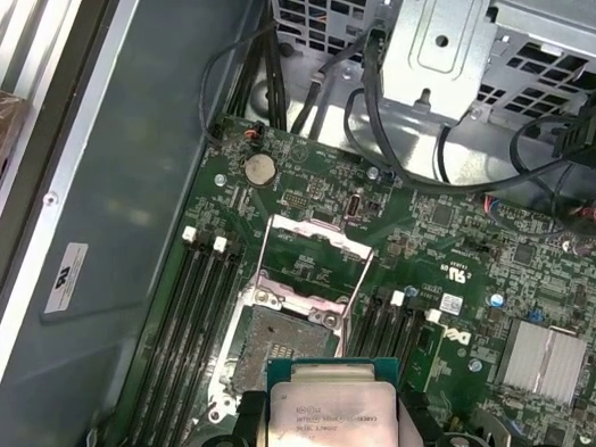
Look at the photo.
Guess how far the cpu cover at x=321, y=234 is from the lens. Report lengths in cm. 29.5 centimetres
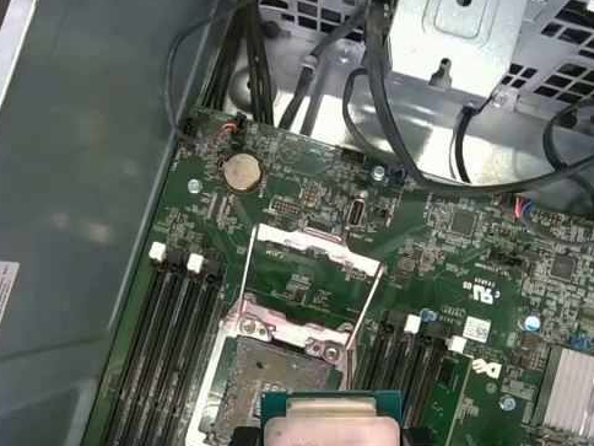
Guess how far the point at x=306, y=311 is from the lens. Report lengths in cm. 25.9 centimetres
